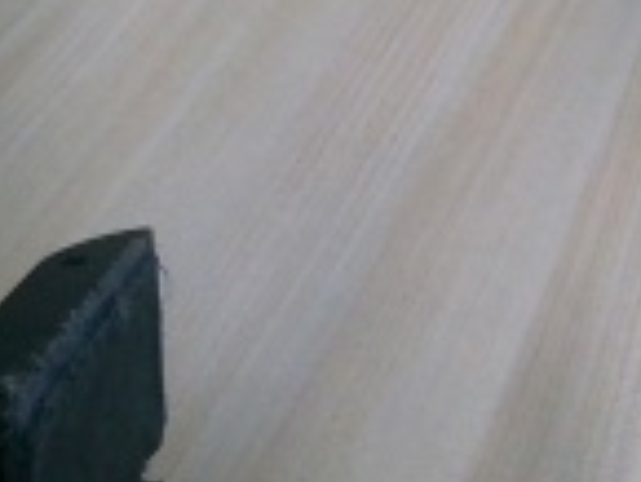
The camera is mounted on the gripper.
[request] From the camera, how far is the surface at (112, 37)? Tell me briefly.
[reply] Approximately 20.6cm.
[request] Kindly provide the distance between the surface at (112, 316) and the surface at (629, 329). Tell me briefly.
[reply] Estimated: 10.7cm.
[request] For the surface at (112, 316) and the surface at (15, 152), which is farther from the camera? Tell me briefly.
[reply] The surface at (15, 152), it's more distant.
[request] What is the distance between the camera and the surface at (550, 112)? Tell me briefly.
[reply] 19.4cm from the camera.
